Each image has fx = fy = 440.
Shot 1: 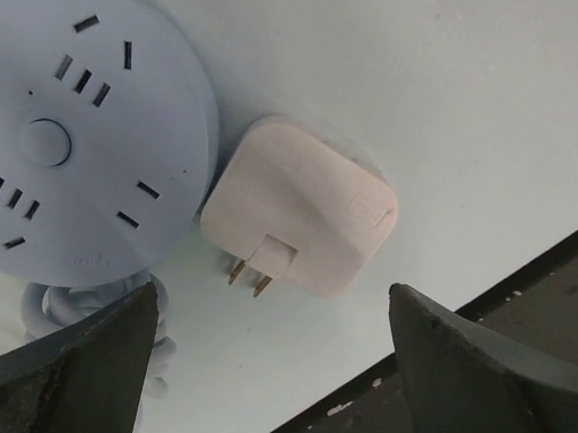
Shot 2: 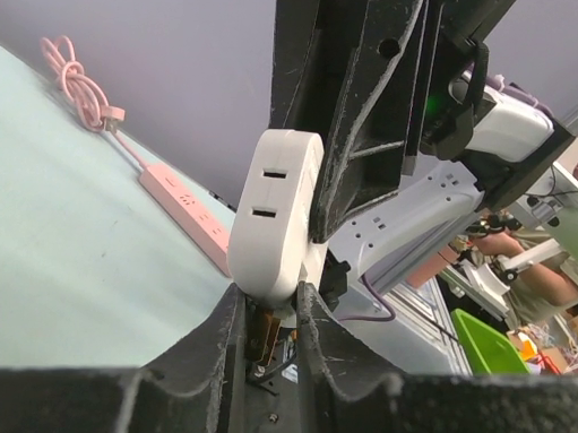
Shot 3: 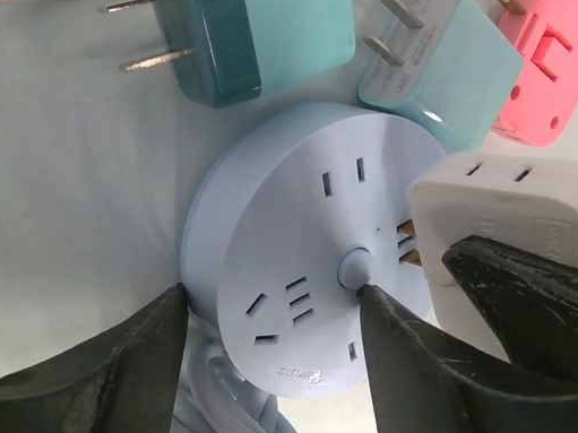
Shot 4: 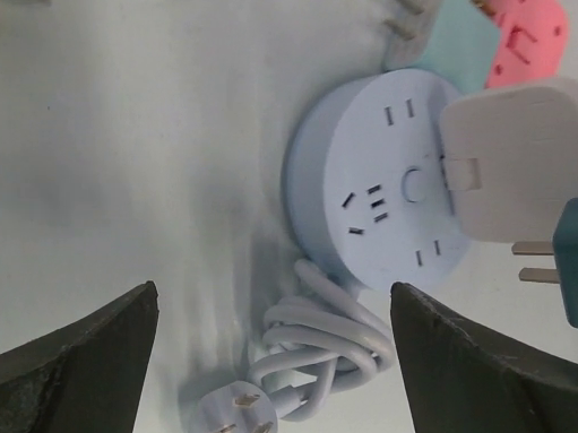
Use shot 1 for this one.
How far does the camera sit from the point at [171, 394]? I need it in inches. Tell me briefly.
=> The point at [171, 394] sits about 8.6 inches away.
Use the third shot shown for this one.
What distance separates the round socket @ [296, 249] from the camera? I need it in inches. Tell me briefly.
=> That's 5.0 inches.
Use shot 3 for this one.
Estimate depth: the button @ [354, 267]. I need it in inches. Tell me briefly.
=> Depth: 5.6 inches.
